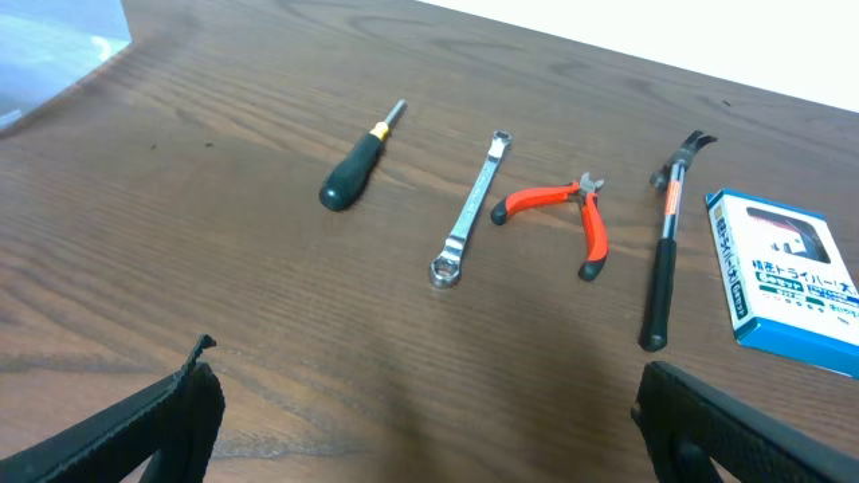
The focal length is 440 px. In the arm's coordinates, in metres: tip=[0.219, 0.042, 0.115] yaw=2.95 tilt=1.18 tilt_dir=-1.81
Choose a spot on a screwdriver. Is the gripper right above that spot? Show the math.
Screwdriver: pixel (357, 160)
Where the gripper would land: below the image
Error right in the image: about -0.040 m
Error up in the image: about 0.218 m
Image right, in the arm's axes = (cos(yaw), sin(yaw)) = (cos(2.95), sin(2.95)) = (-0.982, 0.190)
Image up, in the arm's axes = (-sin(yaw), cos(yaw)) = (-0.190, -0.982)
Move = error right * image right + error up * image up = -0.040 * (-0.982, 0.190) + 0.218 * (-0.190, -0.982) = (-0.002, -0.222) m
Target = tip + move = (0.219, 0.042) + (-0.002, -0.222) = (0.217, -0.180) m
Distance to move = sqrt((-0.002)^2 + (-0.222)^2) = 0.222 m
Lined up (within 0.02 m)? 0.222 >= 0.02, so no
